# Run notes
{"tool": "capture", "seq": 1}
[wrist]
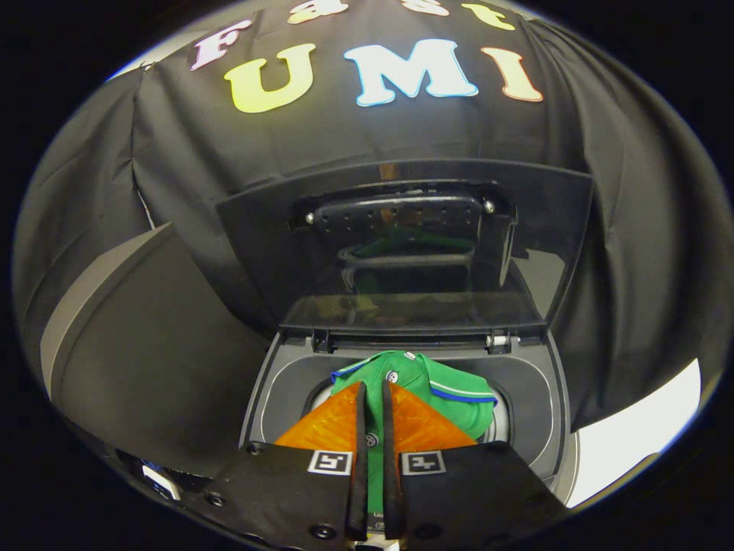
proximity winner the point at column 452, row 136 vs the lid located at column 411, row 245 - the lid located at column 411, row 245
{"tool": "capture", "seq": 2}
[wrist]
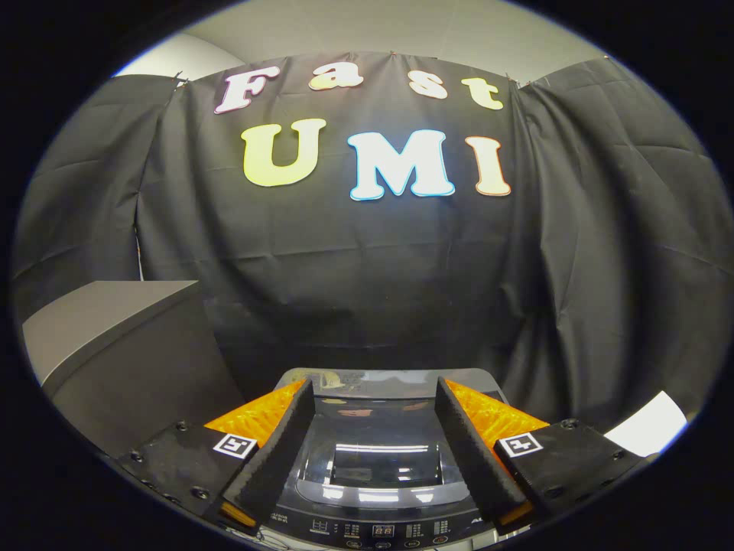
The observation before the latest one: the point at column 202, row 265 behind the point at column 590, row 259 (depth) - 29.6cm
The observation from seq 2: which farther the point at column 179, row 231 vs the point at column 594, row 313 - the point at column 179, row 231
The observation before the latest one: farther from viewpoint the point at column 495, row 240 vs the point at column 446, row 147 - the point at column 446, row 147
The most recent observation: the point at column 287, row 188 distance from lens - 78.3cm
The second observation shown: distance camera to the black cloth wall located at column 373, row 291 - 83.4cm
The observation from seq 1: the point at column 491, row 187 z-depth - 17.2cm
